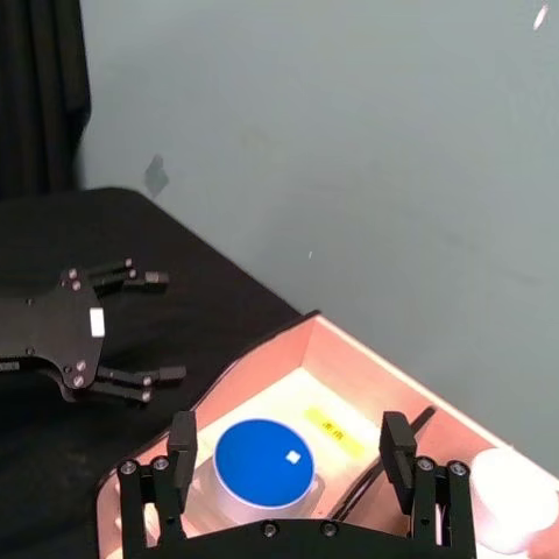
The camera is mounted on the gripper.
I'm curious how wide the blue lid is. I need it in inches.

2.0 inches

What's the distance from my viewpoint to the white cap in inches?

7.2 inches

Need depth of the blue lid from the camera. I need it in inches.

9.3 inches

